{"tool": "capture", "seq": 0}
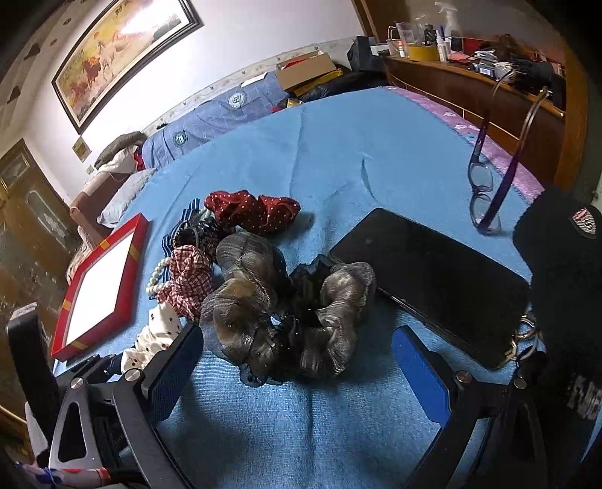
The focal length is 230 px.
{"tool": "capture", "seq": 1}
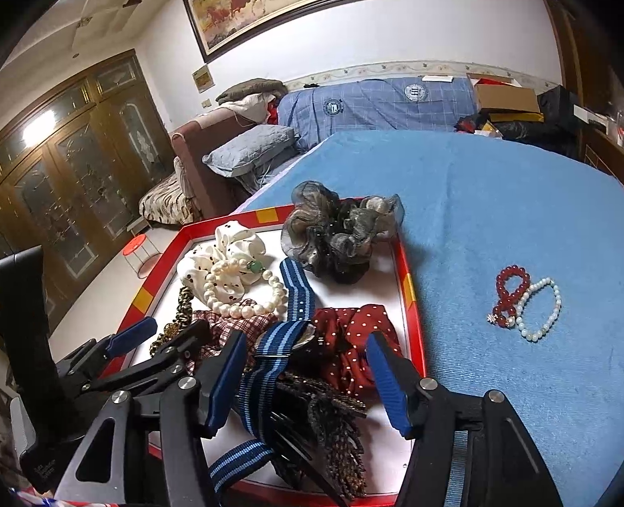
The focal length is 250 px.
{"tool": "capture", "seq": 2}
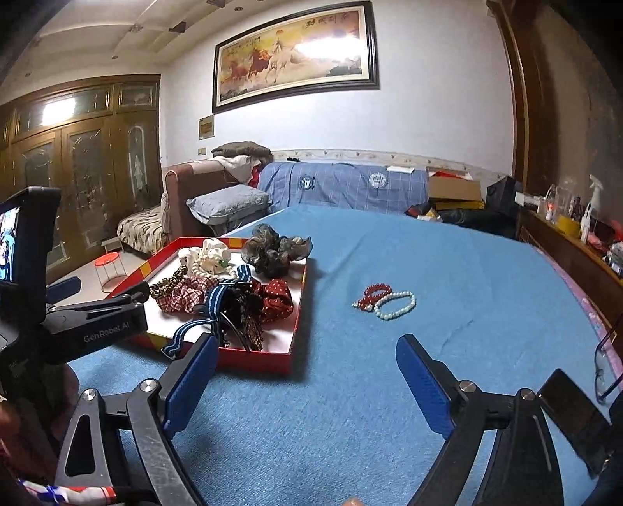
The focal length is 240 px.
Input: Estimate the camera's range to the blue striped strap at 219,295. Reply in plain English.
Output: Somewhere near 232 mm.
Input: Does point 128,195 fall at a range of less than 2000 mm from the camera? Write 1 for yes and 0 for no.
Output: 0
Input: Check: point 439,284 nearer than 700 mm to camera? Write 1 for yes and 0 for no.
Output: 1
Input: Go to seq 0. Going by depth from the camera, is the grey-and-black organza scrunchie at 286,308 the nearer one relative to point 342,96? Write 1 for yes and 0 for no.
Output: 1
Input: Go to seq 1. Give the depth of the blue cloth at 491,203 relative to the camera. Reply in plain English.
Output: Looks like 245 mm.
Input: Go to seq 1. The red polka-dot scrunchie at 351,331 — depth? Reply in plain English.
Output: About 137 mm from the camera.
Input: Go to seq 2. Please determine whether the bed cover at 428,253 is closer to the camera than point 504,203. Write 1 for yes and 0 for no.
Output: 1
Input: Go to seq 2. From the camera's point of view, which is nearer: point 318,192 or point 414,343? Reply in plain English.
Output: Point 414,343 is closer.
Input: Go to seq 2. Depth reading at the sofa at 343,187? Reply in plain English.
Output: It's roughly 1706 mm from the lens.
